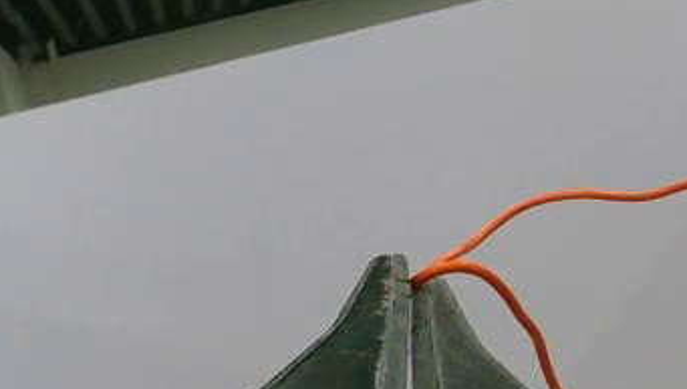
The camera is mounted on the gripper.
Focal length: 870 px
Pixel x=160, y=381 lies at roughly 72 cm from the camera.
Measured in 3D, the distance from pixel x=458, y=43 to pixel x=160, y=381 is 38 cm.
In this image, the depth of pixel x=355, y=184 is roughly 75 cm.
